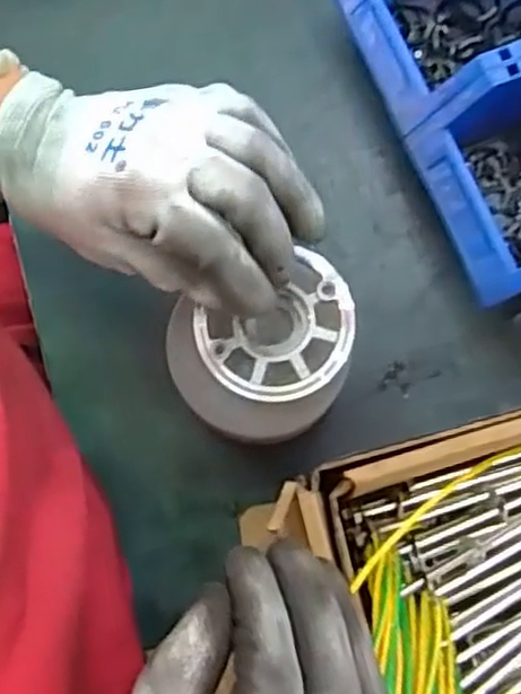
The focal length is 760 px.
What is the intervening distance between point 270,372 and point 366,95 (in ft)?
0.66

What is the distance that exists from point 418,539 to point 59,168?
9.29 inches

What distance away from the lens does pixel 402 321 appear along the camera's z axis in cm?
43.2

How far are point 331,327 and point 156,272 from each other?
0.276 ft

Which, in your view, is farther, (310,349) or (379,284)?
(379,284)

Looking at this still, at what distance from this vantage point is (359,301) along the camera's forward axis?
43.3cm

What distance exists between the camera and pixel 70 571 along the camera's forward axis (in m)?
0.31

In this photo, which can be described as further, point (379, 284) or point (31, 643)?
point (379, 284)

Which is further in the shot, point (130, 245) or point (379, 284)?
point (379, 284)

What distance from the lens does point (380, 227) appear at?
44.4 centimetres

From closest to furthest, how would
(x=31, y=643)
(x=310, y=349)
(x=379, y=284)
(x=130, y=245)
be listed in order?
(x=31, y=643), (x=130, y=245), (x=310, y=349), (x=379, y=284)

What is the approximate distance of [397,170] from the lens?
449 millimetres

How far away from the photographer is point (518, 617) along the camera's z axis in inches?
14.67

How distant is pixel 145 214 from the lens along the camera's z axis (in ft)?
0.96

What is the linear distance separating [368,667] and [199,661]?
0.06 m

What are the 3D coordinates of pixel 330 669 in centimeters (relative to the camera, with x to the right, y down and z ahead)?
(2.2, 10.3, 25.3)

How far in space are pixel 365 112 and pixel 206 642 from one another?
1.054 feet

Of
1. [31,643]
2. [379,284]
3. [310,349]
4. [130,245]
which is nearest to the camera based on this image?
[31,643]

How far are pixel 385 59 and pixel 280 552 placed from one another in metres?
0.29

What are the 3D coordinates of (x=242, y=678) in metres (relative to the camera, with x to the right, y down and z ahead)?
(-0.006, 0.102, 0.243)

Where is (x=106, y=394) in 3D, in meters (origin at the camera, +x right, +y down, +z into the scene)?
(-0.085, 0.025, 0.420)

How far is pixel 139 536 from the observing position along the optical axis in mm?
399

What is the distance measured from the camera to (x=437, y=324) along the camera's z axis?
43.5cm
